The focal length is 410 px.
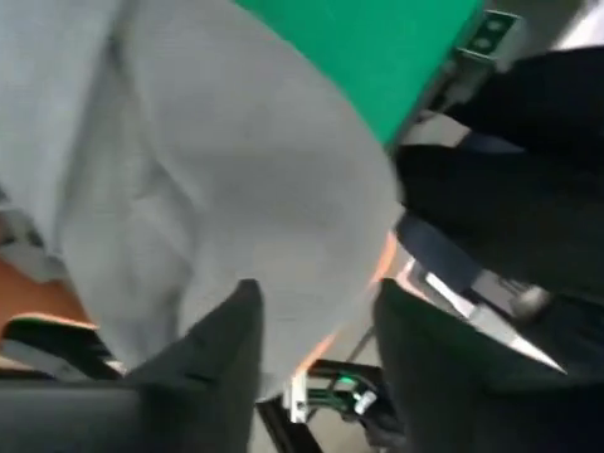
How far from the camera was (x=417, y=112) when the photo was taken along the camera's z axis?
0.431m

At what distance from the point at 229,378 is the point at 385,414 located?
587mm

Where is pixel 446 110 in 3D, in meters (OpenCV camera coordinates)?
(0.154, -0.125, 0.447)

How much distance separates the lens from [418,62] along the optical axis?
40.4 cm

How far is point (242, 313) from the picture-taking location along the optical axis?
0.268 feet

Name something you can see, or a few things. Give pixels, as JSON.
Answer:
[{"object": "grey towel", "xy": [188, 164]}]

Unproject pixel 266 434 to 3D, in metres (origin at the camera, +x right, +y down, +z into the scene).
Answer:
(-0.037, 0.211, 0.407)

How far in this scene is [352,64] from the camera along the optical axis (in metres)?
0.368

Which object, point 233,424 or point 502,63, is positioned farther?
point 502,63

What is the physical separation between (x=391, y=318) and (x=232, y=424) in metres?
0.041

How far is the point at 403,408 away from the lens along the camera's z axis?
86mm

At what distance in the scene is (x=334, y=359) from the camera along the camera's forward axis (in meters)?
0.628

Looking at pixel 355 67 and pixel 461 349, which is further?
pixel 355 67

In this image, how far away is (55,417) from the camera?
0.034m

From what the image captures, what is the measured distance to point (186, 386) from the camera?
54mm

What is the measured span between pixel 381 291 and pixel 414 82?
364 millimetres

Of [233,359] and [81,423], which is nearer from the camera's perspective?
[81,423]

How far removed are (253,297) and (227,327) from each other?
18 millimetres
